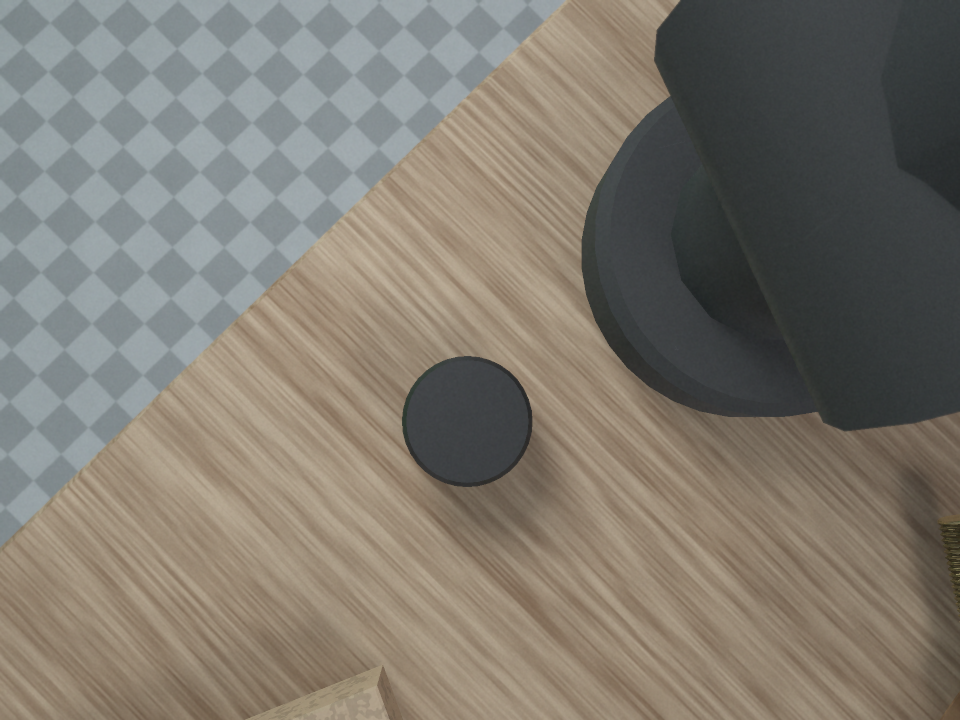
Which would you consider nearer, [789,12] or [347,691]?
[789,12]

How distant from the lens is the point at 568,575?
0.902 feet

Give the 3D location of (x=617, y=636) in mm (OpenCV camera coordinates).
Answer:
(46, 93, 274)

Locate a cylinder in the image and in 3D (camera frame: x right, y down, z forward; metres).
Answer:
[467, 421], at (-0.004, 0.019, 0.253)

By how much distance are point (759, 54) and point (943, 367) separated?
6.4cm

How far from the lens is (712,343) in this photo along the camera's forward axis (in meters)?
0.247

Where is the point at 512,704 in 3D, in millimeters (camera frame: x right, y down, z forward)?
(11, 114, 271)

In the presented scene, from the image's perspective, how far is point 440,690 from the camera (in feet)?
0.888

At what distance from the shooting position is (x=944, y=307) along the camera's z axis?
13.7cm

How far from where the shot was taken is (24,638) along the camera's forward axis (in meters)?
0.267

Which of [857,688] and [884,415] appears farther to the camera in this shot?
[857,688]

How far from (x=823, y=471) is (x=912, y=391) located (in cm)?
14.6

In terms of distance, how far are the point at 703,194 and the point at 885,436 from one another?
0.123m

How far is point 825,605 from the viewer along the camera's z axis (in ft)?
0.909

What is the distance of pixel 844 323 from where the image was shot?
0.152m

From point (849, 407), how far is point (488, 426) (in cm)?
11.7

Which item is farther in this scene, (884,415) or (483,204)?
(483,204)

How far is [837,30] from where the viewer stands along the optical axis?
0.137 m
